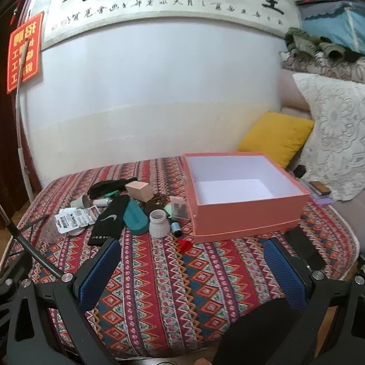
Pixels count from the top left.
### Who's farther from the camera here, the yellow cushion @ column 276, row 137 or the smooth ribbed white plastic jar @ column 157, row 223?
the yellow cushion

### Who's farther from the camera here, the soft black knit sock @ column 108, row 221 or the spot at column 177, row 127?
the spot at column 177, row 127

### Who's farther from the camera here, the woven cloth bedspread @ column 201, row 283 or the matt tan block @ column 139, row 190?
the matt tan block

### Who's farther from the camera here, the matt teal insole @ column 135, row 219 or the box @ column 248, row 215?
the matt teal insole

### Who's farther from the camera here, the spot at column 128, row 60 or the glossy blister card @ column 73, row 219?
the spot at column 128, row 60

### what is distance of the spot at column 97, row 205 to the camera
around 566 mm

